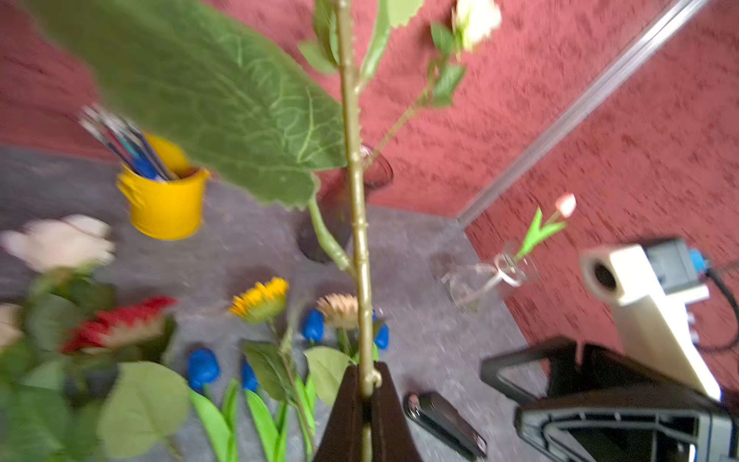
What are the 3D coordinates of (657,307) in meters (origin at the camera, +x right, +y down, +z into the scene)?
(0.177, 0.044, 0.157)

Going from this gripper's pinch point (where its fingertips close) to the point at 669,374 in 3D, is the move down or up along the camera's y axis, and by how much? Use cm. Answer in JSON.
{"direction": "down", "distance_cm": 3.5}

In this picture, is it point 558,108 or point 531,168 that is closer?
point 558,108

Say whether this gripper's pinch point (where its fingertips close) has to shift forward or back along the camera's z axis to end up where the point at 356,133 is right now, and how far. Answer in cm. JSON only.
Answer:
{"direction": "back", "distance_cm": 2.8}

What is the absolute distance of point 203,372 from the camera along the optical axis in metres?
0.305

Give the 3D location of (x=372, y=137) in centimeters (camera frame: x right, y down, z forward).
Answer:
(1.3, -19.0, 57.7)

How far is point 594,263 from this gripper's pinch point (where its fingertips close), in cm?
19.1

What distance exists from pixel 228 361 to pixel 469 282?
520mm

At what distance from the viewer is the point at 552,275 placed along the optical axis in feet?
2.381

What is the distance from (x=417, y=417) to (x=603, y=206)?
2.133 feet

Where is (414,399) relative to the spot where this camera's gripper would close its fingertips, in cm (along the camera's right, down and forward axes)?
(8.1, 21.8, 34.2)

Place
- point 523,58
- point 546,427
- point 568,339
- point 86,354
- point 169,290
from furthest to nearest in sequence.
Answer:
point 523,58 → point 169,290 → point 86,354 → point 568,339 → point 546,427

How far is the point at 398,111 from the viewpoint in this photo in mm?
543

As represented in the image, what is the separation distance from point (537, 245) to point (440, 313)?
1.277ft

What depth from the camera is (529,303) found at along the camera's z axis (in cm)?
76.8

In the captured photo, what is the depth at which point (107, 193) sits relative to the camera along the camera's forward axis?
0.398 metres

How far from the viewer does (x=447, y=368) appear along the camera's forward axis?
0.522 metres

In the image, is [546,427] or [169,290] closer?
[546,427]

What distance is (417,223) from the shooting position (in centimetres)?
77.8

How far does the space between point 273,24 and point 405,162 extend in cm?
39.4

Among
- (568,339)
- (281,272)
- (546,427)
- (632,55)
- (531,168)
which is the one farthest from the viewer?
(531,168)

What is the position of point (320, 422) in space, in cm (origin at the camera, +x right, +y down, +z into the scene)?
(-6.4, 25.2, 36.0)

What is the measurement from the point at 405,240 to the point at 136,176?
554 mm

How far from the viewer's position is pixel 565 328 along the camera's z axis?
692 mm

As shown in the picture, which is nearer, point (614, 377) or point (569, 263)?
point (614, 377)

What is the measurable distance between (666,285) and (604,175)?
0.659 m

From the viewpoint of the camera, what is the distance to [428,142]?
63.8 cm
